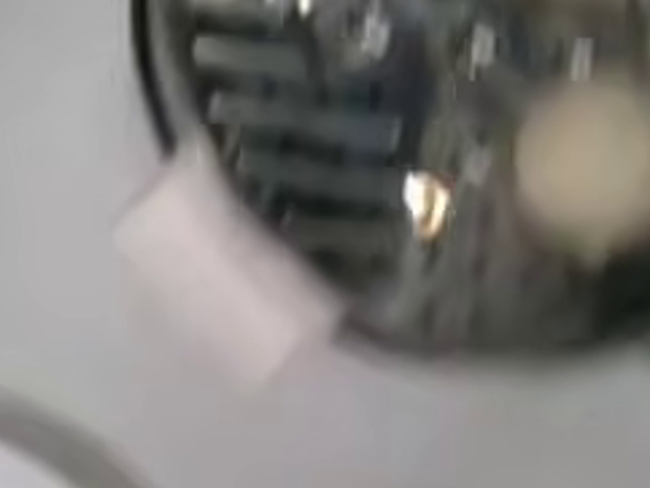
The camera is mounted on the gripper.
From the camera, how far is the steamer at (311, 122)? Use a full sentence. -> Relative to the camera, the steamer at (311, 122) sits at a depth of 15.3in.
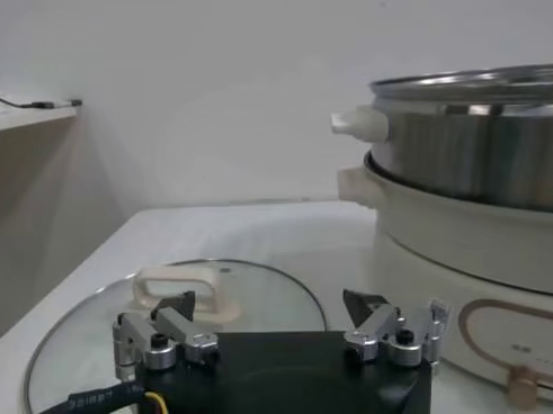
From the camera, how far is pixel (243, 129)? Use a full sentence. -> Relative to the camera, pixel (243, 129) sits at a depth of 26.5in.
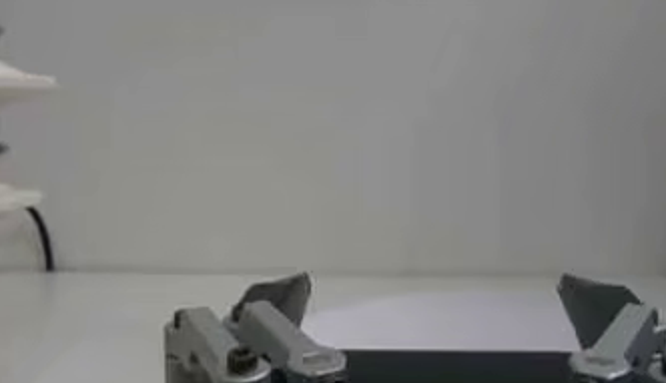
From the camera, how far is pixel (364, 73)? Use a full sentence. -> Relative to the camera, pixel (364, 73) sits at a depth of 25.9in.
